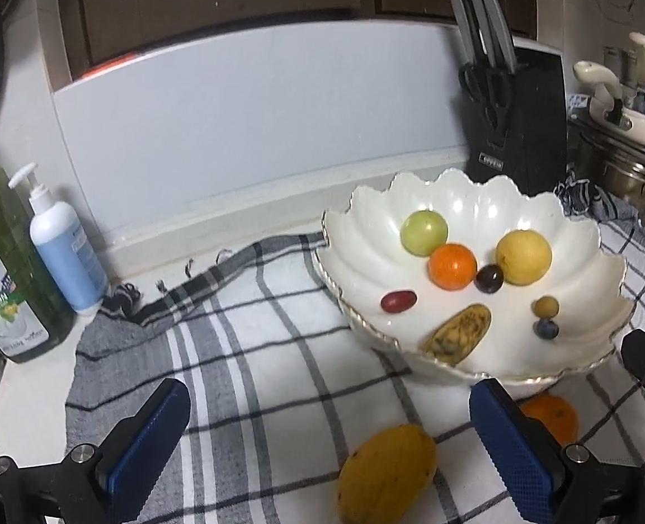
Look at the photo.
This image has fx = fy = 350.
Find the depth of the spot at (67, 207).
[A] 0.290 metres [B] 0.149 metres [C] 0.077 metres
[A] 0.290 metres

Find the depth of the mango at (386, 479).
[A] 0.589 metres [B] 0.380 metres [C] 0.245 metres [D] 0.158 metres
[D] 0.158 metres

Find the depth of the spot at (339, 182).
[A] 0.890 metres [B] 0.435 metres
[B] 0.435 metres

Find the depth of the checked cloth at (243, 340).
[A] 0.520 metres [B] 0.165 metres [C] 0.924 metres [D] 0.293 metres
[D] 0.293 metres

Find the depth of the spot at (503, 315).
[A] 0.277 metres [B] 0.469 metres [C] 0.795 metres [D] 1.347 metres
[A] 0.277 metres

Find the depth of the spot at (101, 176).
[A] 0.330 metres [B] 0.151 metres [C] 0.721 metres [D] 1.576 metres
[A] 0.330 metres

